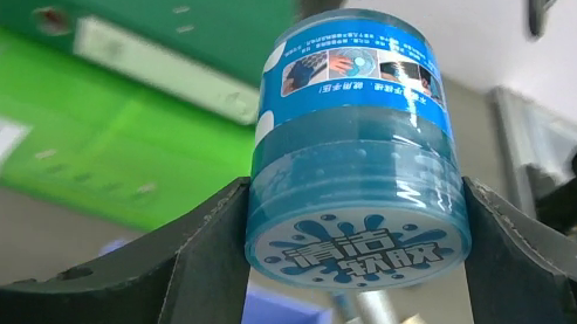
Operator: is the blue jar seen at <357, 205> over 10 centimetres wide
Answer yes or no.
Robot: No
Operator: Please estimate the real-world length of the blue jar seen at <357, 205>, taking its longest visible dimension. [centimeters]
Robot: 8.7 centimetres
Operator: Quick one: depth of the blue jar seen at <357, 205> in centimeters?
Robot: 10.4 centimetres
